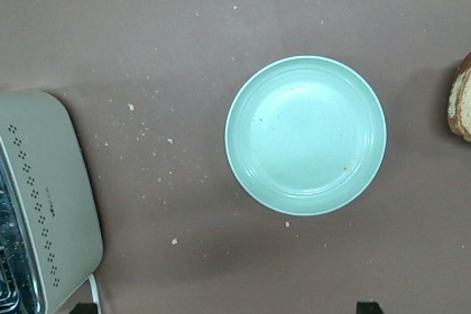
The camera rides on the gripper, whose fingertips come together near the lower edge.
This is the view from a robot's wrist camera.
**Question:** Straight-line distance, gripper fingertips to the toaster located at (42,185) (mm)?
**Answer:** approx. 340 millimetres

